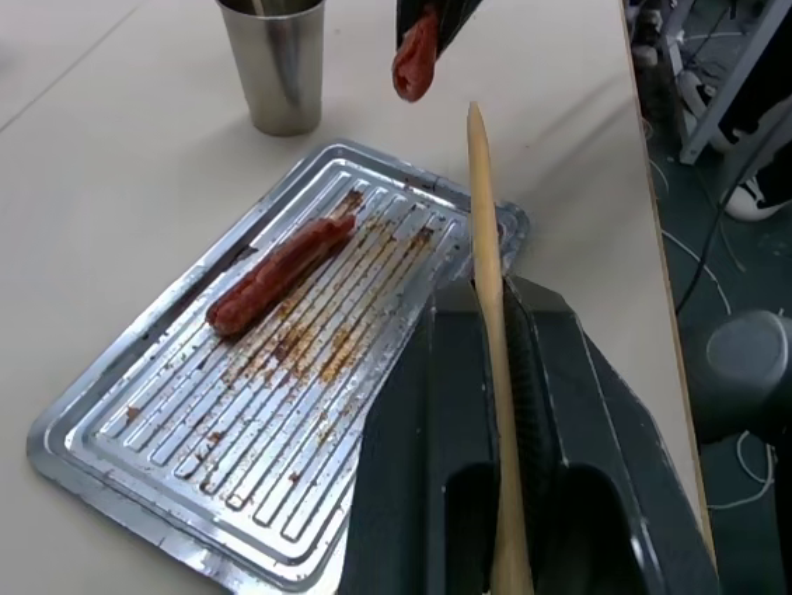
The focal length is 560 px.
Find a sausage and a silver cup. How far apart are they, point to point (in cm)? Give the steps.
Sausage: pixel (269, 279), depth ~ 27.0 cm
Silver cup: pixel (278, 47), depth ~ 31.9 cm
Gap in the image plane ~ 13.3 cm
Depth gap = 31.9 - 27.0 = 4.9 cm
Straight-line distance = sqrt(gap in the image plane**2 + depth gap**2) = sqrt(13.3**2 + 4.9**2) = 14.2 cm
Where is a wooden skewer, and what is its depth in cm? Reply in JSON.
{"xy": [487, 275], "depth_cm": 9.6}
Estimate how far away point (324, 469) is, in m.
0.23
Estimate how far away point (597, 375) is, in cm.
6.8
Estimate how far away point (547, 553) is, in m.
0.06
